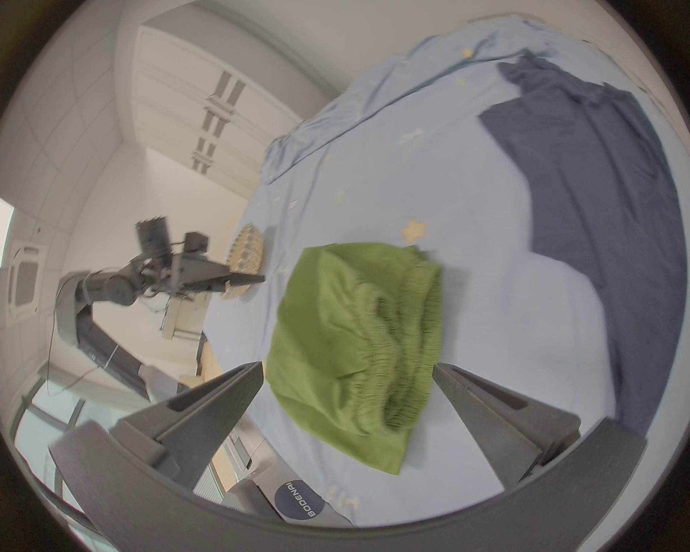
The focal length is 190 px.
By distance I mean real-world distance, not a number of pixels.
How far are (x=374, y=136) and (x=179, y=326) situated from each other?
3.609 meters

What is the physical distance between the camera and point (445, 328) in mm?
181

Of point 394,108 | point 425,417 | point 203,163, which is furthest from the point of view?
point 203,163

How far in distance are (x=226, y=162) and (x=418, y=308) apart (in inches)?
87.40

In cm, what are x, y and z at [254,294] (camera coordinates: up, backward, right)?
(-5.4, -54.2, -27.8)

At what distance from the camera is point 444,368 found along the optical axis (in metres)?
0.078

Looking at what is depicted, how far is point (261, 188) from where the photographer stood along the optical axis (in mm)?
1082

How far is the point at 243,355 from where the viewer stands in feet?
1.547

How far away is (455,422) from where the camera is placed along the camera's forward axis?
5.35 inches

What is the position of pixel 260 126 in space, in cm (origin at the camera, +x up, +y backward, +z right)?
(113.3, -109.4, -63.2)

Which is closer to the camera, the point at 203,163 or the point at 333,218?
the point at 333,218

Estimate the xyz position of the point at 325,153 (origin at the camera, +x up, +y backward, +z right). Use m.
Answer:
(0.425, -0.571, -0.066)

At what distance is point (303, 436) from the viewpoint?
0.243m

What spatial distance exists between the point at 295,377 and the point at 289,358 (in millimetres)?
26

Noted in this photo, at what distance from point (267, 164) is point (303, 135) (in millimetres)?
407

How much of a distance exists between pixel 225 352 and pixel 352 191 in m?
0.669

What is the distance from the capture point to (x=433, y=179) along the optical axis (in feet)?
0.819

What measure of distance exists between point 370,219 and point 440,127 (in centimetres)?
23.4

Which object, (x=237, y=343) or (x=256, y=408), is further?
(x=237, y=343)

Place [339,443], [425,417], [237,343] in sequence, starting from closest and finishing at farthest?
[425,417]
[339,443]
[237,343]

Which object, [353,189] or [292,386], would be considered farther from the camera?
[353,189]

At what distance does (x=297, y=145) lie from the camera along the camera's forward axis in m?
0.724

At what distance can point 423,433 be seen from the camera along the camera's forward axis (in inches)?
5.93
